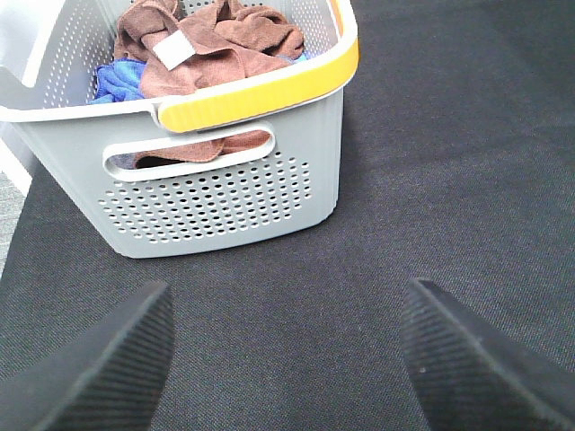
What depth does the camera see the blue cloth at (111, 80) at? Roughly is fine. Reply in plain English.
49 centimetres, roughly.
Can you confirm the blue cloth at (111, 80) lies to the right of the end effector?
no
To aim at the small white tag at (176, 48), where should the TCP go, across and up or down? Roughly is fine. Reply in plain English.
Slide 10 centimetres left and 5 centimetres up.
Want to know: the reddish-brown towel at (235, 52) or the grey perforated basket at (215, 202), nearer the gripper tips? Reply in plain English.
The grey perforated basket — that one's closer.
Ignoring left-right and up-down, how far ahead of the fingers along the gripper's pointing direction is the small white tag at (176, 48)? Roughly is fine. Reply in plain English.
Approx. 37 centimetres.
